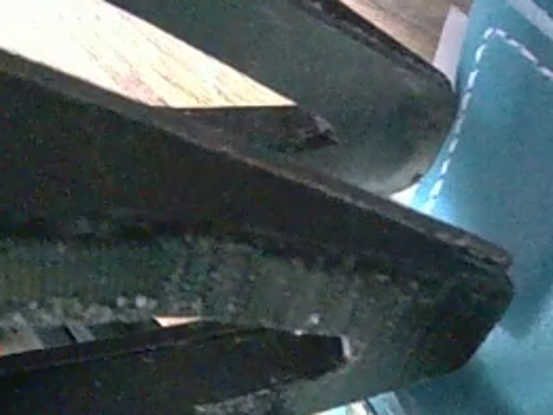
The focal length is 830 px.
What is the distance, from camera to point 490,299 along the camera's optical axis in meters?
0.074

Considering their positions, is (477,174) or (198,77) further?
(198,77)

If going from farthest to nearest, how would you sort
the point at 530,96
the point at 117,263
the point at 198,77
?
the point at 198,77 → the point at 530,96 → the point at 117,263

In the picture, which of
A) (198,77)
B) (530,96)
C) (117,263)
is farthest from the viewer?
(198,77)

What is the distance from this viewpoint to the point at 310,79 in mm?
87

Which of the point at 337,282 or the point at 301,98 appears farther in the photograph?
the point at 301,98

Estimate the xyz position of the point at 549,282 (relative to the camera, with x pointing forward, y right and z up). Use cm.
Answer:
(8.0, 2.7, -0.7)

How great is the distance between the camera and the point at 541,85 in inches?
3.12

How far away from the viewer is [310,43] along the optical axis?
0.275 feet

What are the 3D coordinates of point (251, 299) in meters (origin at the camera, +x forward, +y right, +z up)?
(0.061, -0.002, -0.007)

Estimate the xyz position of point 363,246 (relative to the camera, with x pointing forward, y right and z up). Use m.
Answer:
(0.064, 0.007, -0.003)

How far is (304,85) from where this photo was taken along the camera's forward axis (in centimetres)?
8.8

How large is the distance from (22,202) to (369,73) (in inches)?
1.89

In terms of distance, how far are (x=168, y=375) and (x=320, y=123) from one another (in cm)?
3.4

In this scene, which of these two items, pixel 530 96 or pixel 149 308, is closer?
pixel 149 308

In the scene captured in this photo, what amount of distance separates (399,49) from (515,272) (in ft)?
0.088

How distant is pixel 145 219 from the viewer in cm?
5.3

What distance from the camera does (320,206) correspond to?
63 millimetres

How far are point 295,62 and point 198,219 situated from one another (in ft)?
0.116

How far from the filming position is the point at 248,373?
0.255 ft

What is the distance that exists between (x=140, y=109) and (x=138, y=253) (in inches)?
0.42

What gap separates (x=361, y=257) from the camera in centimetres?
6.4
